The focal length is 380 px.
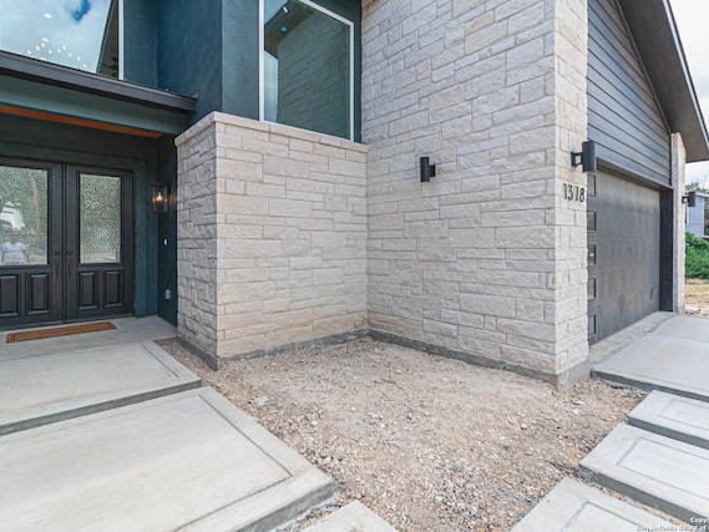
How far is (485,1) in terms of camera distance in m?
3.67

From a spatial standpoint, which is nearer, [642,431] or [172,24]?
[642,431]

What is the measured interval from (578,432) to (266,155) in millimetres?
3671

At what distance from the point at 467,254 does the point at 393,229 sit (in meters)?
1.11

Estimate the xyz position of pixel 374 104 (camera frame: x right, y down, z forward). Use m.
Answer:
(0.25, -2.09, 4.87)

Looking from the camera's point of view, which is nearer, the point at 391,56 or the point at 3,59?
the point at 3,59

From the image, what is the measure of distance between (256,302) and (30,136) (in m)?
4.00

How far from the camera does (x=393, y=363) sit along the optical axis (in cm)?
393

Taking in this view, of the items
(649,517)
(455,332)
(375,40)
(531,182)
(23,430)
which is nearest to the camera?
(649,517)

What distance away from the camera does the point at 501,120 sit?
3563mm

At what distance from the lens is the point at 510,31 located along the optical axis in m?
3.48

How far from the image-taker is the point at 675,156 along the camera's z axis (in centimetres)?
688

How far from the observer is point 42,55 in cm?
434

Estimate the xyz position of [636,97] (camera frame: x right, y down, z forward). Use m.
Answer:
(4.01, -2.40, 5.49)

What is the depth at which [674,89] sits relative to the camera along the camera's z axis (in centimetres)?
600

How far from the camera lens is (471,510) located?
6.05 feet

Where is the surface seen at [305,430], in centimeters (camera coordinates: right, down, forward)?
(-33, 111, 254)

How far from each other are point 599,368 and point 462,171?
91.4 inches

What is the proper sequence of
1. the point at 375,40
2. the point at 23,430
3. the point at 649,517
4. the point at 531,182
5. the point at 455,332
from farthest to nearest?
the point at 375,40, the point at 455,332, the point at 531,182, the point at 23,430, the point at 649,517

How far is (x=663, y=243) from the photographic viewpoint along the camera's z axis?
6986 millimetres

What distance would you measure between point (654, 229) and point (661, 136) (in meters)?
1.57

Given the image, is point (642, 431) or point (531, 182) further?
point (531, 182)

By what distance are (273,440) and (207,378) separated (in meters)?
1.50
